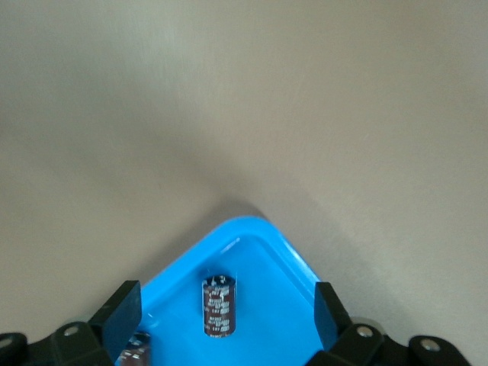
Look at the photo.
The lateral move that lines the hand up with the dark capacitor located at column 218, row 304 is 0.012 m to the left.
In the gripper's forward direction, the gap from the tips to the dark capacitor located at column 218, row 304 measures 0.068 m.
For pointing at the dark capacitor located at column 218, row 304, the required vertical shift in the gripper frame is down.
